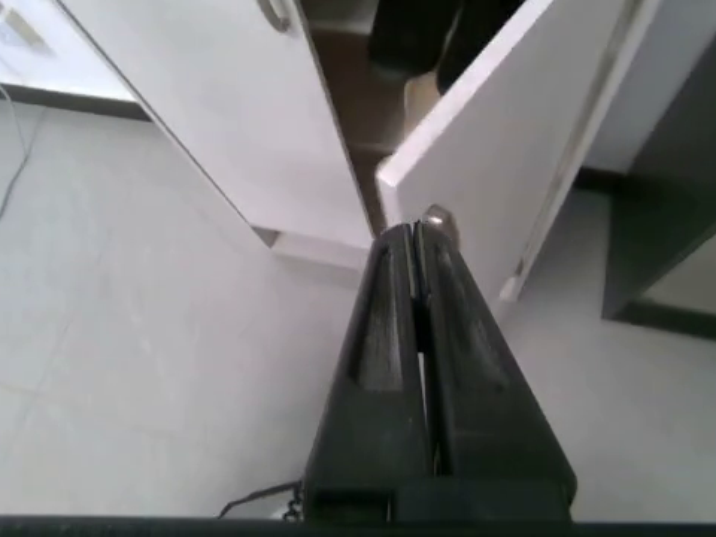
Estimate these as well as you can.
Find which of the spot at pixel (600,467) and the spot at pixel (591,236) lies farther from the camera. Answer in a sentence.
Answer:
Measured from the camera, the farther of the spot at pixel (600,467) and the spot at pixel (591,236) is the spot at pixel (591,236).
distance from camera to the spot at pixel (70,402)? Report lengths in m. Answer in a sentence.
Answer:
The picture puts the spot at pixel (70,402) at a depth of 1.176 meters.
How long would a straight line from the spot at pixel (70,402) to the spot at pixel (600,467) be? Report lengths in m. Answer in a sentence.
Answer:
A straight line from the spot at pixel (70,402) to the spot at pixel (600,467) would be 1.168 meters long.
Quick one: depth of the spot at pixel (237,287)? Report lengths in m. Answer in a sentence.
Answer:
From the viewpoint of this photo, the spot at pixel (237,287) is 1.171 meters away.
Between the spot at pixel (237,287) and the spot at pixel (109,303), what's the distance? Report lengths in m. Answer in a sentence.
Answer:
A string stretched from the spot at pixel (237,287) to the spot at pixel (109,303) would measure 0.347 meters.
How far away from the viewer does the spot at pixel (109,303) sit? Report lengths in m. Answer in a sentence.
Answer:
The spot at pixel (109,303) sits 1.242 meters from the camera.
